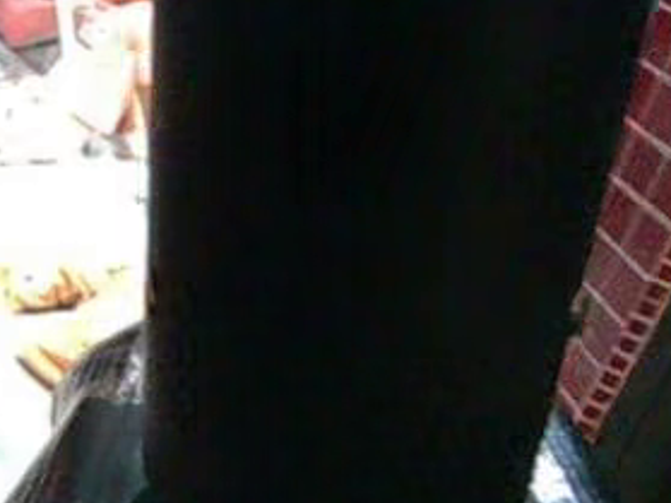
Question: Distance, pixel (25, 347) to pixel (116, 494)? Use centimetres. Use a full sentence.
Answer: The vector from pixel (25, 347) to pixel (116, 494) has a length of 137.0 centimetres.

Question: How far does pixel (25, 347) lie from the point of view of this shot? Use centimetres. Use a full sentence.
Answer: Looking through the camera, pixel (25, 347) is about 135.4 centimetres away.

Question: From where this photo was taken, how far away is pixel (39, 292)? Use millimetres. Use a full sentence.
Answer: The depth of pixel (39, 292) is 1465 millimetres.

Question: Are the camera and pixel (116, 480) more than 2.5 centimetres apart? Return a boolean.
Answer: True

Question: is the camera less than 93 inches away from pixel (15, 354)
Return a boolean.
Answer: True

